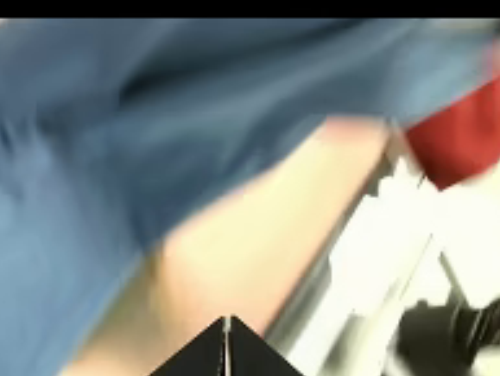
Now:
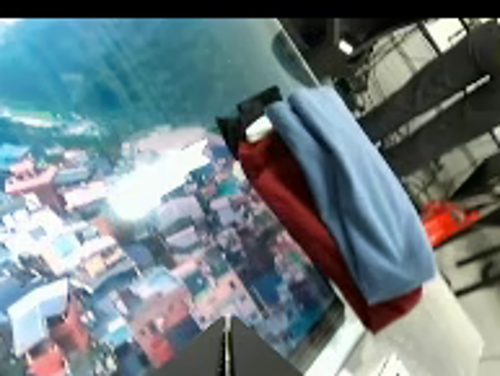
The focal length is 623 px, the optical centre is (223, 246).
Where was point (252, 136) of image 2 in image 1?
out of view
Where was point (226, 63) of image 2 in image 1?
out of view
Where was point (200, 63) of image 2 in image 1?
out of view
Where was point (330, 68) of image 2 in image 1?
out of view
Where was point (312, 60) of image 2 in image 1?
out of view
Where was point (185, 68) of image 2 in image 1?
out of view
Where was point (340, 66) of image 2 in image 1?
out of view
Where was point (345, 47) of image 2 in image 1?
out of view
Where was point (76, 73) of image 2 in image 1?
out of view
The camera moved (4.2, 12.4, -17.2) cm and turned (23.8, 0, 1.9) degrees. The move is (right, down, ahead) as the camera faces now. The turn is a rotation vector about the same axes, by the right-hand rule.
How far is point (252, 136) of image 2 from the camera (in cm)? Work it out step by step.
In image 1: out of view, so can't triangulate
Estimated depth ≈ 93.5 cm
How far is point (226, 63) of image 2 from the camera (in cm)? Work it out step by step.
In image 1: out of view, so can't triangulate
Estimated depth ≈ 101.7 cm
